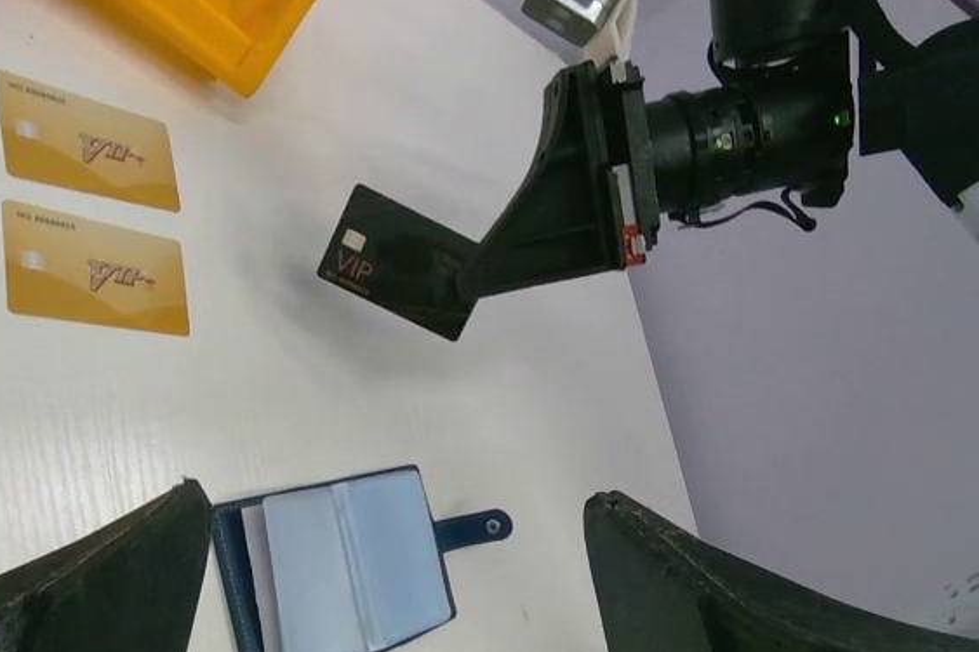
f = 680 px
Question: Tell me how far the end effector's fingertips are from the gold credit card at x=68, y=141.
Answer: 28.8 centimeters

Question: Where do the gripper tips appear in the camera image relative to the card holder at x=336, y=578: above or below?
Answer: above

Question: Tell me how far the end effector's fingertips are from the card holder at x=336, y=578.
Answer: 23.1 centimeters

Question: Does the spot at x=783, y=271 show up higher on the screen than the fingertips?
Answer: yes

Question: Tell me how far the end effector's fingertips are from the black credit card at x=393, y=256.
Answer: 24.3 centimeters

